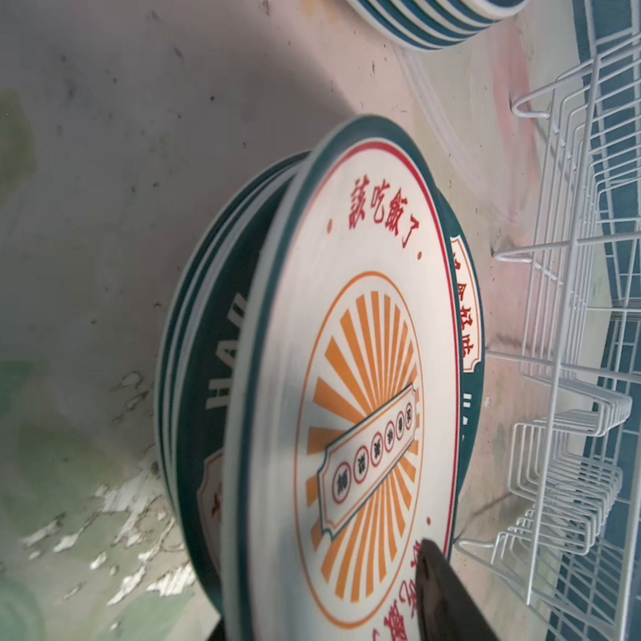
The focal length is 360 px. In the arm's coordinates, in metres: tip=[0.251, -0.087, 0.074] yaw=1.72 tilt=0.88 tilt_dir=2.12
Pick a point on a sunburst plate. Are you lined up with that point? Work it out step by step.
Sunburst plate: pixel (349, 388)
Where the gripper would land if it went straight down: (323, 545)
Error right in the picture ≈ 0.021 m
Error up in the picture ≈ 0.035 m
Picture right, in the arm's axes = (cos(yaw), sin(yaw)) = (cos(1.72), sin(1.72)) = (-0.149, 0.989)
Picture up, in the arm's axes = (-sin(yaw), cos(yaw)) = (-0.989, -0.149)
Move = error right * picture right + error up * picture up = 0.021 * (-0.149, 0.989) + 0.035 * (-0.989, -0.149) = (-0.038, 0.016) m
Goal = tip + move = (0.251, -0.087) + (-0.038, 0.016) = (0.213, -0.071) m
Distance to move = sqrt((-0.038)^2 + 0.016^2) = 0.041 m
Lined up (within 0.02 m)? 0.041 >= 0.02, so no
